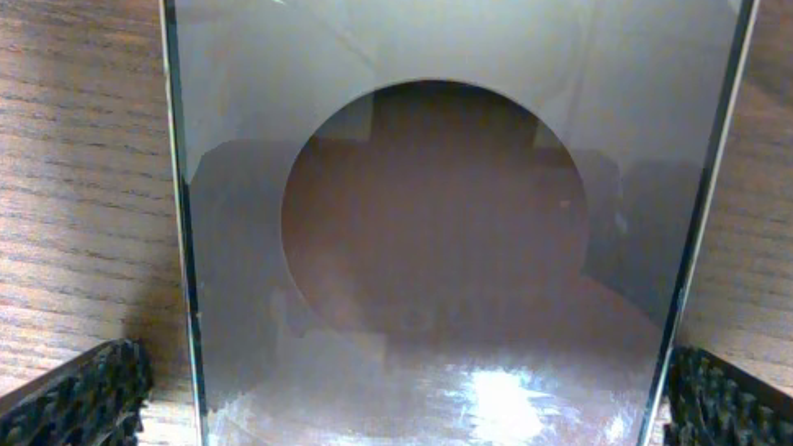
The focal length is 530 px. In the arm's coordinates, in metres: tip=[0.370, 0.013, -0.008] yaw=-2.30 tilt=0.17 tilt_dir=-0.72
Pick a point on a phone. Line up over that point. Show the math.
Phone: pixel (455, 56)
Spot straight below the gripper: (412, 376)
Gap right in the image ~ 0.005 m
Gap up in the image ~ 0.056 m
Image right, in the arm's axes = (cos(yaw), sin(yaw)) = (cos(-2.30), sin(-2.30)) = (-0.666, -0.746)
Image up, in the arm's axes = (-sin(yaw), cos(yaw)) = (0.746, -0.666)
Move = gap right * image right + gap up * image up = 0.005 * (-0.666, -0.746) + 0.056 * (0.746, -0.666) = (0.038, -0.041) m
Target = tip + move = (0.370, 0.013) + (0.038, -0.041) = (0.408, -0.028) m
Length of the move = sqrt(0.038**2 + (-0.041)**2) = 0.056 m
Lined up to begin with (within 0.02 m)? 0.056 >= 0.02, so no
